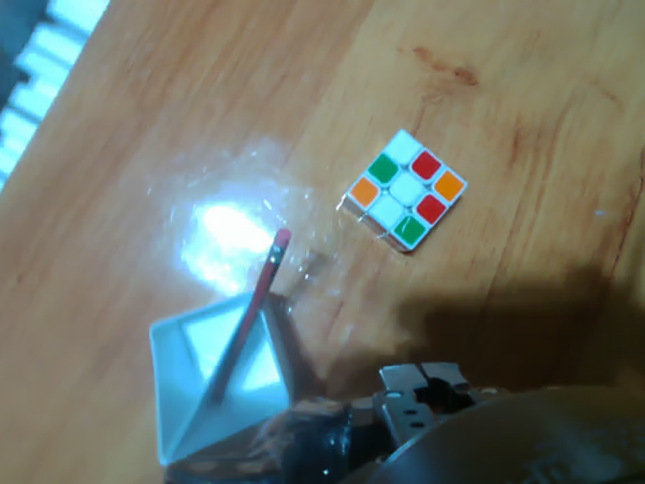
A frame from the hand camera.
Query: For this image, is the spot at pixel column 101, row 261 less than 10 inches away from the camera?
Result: No.
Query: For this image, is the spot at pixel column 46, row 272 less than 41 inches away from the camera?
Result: Yes.
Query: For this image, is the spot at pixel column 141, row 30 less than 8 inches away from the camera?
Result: No.
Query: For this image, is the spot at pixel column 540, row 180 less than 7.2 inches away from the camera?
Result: No.
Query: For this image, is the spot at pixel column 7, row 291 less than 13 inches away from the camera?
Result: No.
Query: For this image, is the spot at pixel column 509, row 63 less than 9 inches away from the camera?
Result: No.
